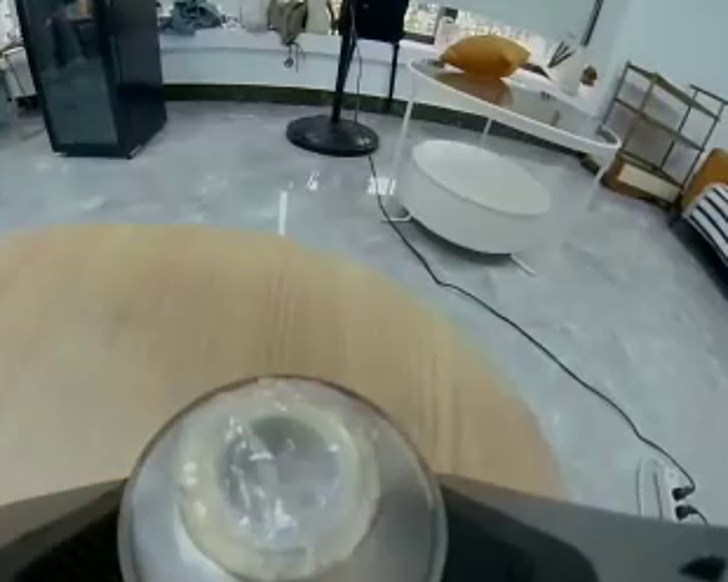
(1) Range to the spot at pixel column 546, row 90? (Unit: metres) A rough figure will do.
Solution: About 1.92 metres
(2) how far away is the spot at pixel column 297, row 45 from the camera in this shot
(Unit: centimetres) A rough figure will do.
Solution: About 160 centimetres
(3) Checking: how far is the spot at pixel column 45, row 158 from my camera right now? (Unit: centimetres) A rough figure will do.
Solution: About 109 centimetres
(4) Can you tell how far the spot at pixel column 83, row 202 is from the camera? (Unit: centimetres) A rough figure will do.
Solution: About 93 centimetres
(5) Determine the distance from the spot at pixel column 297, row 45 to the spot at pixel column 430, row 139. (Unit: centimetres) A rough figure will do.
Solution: About 84 centimetres
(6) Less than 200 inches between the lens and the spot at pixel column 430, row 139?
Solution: Yes
